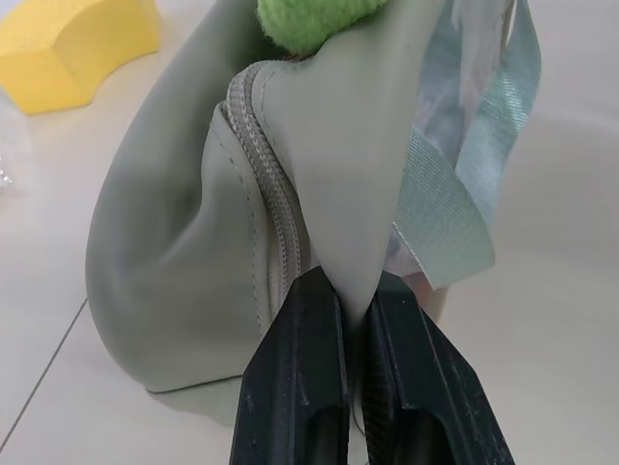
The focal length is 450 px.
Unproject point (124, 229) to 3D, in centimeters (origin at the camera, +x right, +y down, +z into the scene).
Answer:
(-4.4, -0.1, 10.6)

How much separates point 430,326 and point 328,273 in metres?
0.021

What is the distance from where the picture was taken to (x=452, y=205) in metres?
0.119

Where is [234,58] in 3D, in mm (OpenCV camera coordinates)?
(-17, -40, 104)

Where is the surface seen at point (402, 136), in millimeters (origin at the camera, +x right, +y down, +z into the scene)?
(17, -18, 85)

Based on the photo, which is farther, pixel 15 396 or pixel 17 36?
pixel 17 36

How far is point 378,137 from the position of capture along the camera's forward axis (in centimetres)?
7.9

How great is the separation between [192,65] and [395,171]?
0.182 feet

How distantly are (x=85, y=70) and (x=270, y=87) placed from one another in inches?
11.19

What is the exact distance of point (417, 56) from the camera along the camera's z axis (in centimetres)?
8.8

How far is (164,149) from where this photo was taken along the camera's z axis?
0.103m

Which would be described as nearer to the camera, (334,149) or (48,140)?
(334,149)

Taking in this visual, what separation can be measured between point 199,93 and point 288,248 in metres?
0.041

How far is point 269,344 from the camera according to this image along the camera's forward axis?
0.215 ft

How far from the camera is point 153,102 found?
10.6 centimetres

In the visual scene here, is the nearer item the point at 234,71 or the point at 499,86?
the point at 234,71

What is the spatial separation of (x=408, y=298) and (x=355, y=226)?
0.050 feet

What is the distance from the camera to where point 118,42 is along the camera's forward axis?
32.6 cm

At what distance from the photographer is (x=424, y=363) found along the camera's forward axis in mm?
65

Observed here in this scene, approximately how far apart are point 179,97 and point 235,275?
4.3 cm

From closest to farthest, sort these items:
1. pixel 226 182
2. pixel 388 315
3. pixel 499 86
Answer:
1. pixel 388 315
2. pixel 226 182
3. pixel 499 86

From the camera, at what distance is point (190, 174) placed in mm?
104

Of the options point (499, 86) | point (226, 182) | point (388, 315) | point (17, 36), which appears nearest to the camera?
point (388, 315)
